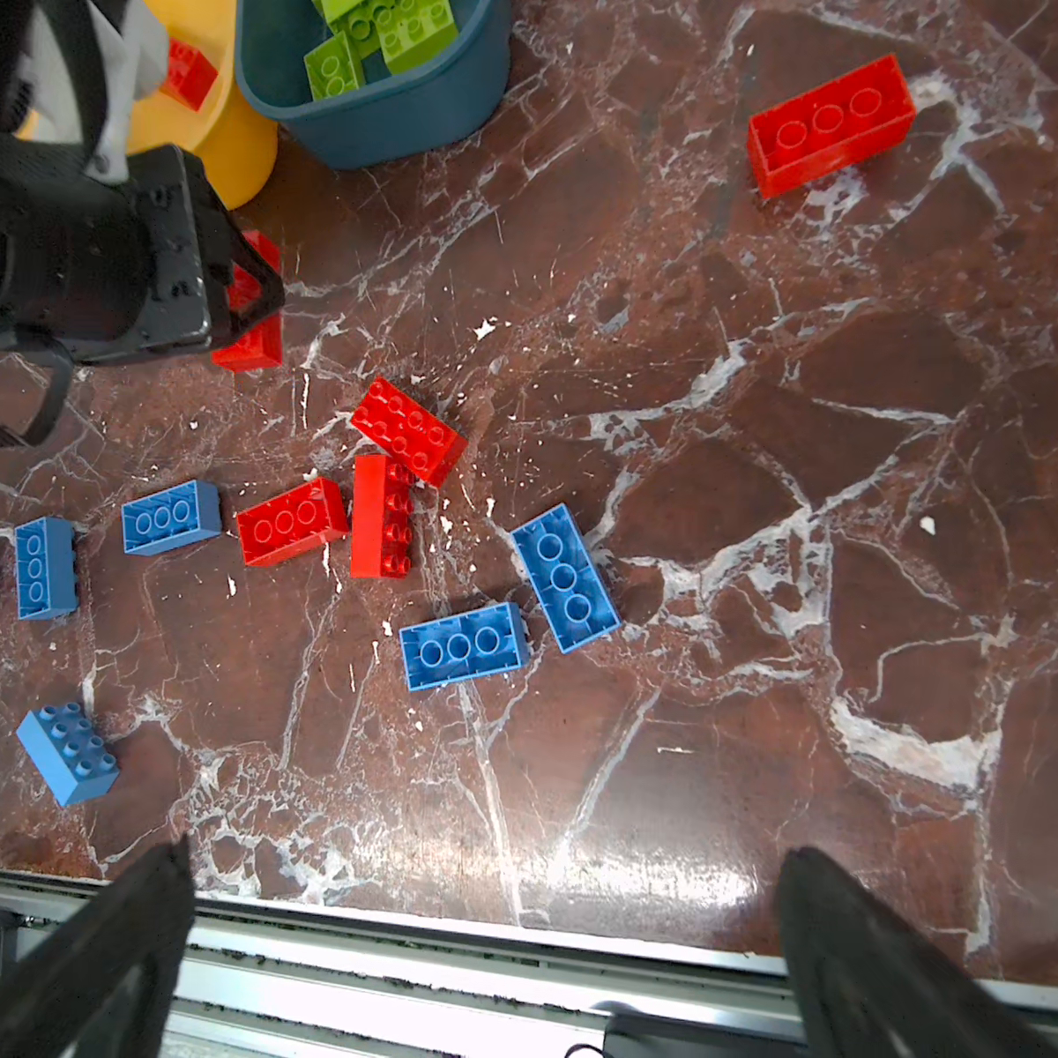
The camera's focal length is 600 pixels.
To set a cup at the far left of the pair in the image, next to which object should it go, the red lego at (841, 122) or the side-lying red studded plastic brick at (294, 523)?
Answer: the side-lying red studded plastic brick
Sweeping your eyes across the image from right to left, which do you reach first, the red lego at (841, 122) or the side-lying red studded plastic brick at (294, 523)?
Answer: the red lego
If the photo is cropped starting at the upper edge, would the red lego at (841, 122) be removed before the side-lying red studded plastic brick at (294, 523)?
Answer: yes
